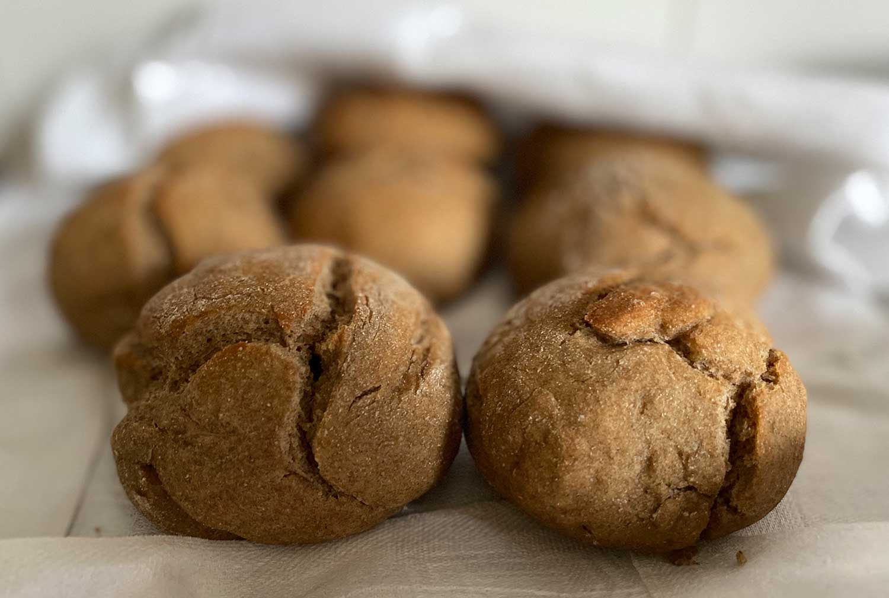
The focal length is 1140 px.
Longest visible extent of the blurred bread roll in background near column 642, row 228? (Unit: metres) about 0.085 m
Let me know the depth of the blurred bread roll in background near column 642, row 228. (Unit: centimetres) about 37.6 cm
